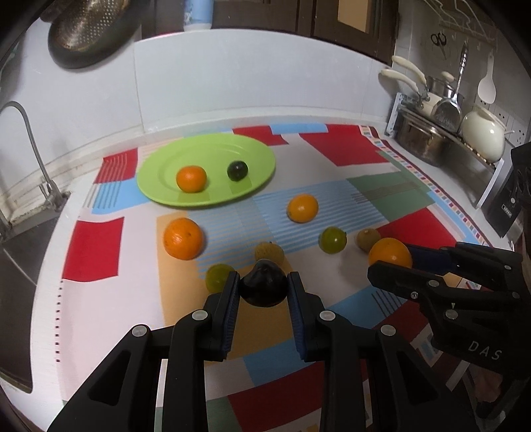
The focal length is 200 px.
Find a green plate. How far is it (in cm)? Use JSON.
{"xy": [212, 152], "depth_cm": 34.1}
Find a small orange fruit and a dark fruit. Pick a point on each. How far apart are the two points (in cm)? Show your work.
Small orange fruit: at (183, 234), depth ~ 17.4 cm
Dark fruit: at (264, 287), depth ~ 10.7 cm
Offset in the image plane ~ 7.7 cm
Depth offset = 17.4 - 10.7 = 6.7 cm
Distance = sqrt(offset in the image plane**2 + depth offset**2) = sqrt(7.7**2 + 6.7**2) = 10.2 cm
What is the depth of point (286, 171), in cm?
31.9
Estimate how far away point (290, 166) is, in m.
0.331
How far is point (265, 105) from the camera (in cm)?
40.4
